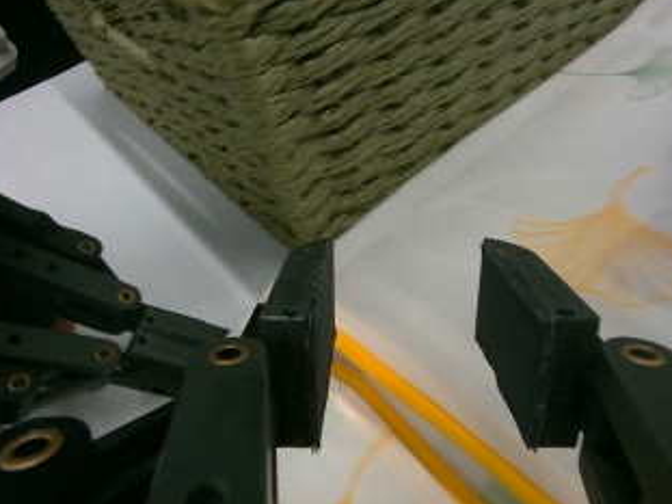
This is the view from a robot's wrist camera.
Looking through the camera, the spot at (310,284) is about 8.5 cm away.
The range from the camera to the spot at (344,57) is 15.4 cm.
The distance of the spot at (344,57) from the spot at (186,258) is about 12.7 cm.
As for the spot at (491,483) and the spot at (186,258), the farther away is the spot at (186,258).
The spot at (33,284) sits 14.3 cm from the camera.
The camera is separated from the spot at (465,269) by 18.8 cm.
